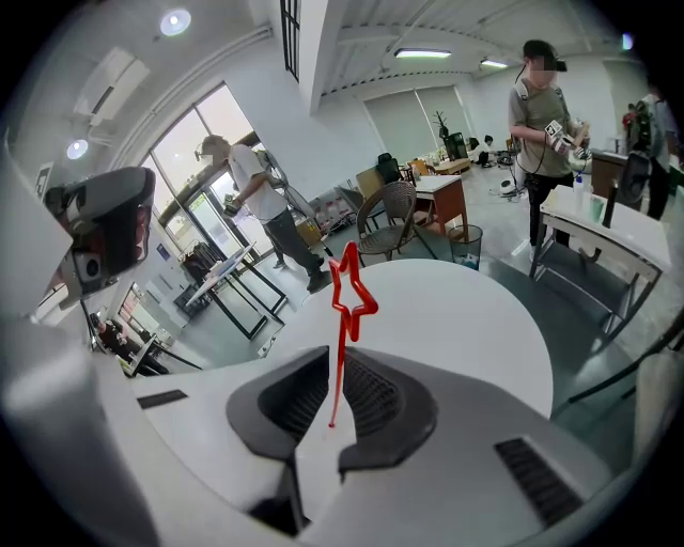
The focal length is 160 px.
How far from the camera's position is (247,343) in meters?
1.679

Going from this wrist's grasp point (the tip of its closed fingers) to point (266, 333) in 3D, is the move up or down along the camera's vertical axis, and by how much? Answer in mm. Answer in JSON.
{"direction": "down", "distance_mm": 698}

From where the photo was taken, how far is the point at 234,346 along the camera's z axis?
172.4 cm

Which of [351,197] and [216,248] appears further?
[216,248]

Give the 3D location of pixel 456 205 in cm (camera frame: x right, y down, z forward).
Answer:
(115.6, -62.2, 133.7)

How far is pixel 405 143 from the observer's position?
3355 mm

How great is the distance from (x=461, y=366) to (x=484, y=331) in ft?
0.226

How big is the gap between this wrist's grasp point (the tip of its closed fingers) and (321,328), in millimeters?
269

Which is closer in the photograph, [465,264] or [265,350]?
[465,264]

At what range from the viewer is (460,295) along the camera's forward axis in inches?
10.45

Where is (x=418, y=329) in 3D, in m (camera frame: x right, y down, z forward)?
(0.142, 0.111, 0.265)

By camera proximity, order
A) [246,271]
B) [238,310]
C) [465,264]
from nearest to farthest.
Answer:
1. [465,264]
2. [238,310]
3. [246,271]

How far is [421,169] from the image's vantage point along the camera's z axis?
298.2 centimetres

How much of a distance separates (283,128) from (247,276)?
3368 mm

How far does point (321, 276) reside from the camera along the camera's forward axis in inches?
82.02

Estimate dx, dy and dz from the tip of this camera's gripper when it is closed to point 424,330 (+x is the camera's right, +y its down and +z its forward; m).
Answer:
(0.157, 0.058, 0.151)

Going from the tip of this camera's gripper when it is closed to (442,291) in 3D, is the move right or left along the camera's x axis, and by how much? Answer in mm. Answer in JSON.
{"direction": "right", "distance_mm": 215}

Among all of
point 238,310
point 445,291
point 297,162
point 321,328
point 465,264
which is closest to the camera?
point 445,291

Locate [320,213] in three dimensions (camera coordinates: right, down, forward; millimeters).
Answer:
(-414, -1146, 3233)

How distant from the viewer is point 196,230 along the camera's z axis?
10.853 ft

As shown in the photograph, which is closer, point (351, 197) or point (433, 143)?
point (351, 197)

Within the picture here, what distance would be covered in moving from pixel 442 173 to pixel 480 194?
1217mm

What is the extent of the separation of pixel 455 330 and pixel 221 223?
15.494 ft

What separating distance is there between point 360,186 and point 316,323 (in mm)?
3766

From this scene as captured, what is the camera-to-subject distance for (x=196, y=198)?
3025 mm

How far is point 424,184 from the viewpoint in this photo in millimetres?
1394

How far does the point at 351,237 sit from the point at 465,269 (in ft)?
8.335
